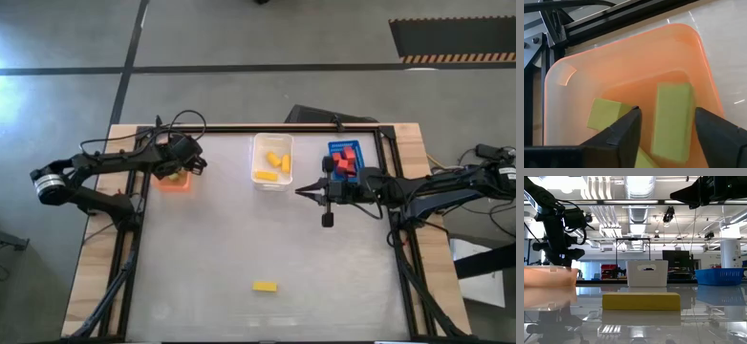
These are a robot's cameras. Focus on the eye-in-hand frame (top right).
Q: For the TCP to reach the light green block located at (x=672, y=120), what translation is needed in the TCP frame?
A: 0.3 cm right, 1.0 cm down and 0.7 cm forward in the gripper frame.
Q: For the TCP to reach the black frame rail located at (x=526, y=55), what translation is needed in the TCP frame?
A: 18.4 cm left, 2.2 cm up and 11.6 cm forward in the gripper frame.
